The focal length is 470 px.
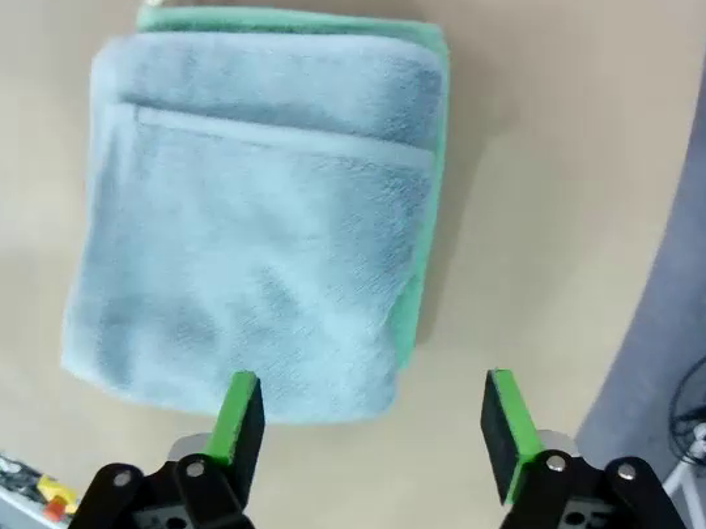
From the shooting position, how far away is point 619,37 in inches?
6.83

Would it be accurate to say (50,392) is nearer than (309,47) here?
No

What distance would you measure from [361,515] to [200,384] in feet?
0.690

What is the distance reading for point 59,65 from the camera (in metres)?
0.238

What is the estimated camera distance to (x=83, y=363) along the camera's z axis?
223 millimetres

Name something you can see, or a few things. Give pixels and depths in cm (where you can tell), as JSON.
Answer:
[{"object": "blue-grey towel", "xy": [255, 225], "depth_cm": 20.8}, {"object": "green towel", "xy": [425, 257]}]

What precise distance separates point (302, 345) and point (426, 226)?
0.263 feet

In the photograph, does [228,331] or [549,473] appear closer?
[549,473]

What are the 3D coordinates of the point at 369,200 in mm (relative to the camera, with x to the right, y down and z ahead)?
(7, -27, 197)

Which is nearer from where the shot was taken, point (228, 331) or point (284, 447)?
point (228, 331)

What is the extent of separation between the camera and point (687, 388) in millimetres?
1197

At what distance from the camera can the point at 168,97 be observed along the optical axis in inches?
7.74

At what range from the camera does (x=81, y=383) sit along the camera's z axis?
36.5 centimetres

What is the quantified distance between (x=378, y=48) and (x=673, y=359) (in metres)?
1.427

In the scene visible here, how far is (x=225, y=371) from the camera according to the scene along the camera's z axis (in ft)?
0.744

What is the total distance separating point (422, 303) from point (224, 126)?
0.139 m

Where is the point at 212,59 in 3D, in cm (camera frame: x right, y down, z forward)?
(-6.2, -9.1, 19.0)

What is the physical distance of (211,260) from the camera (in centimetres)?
21.8
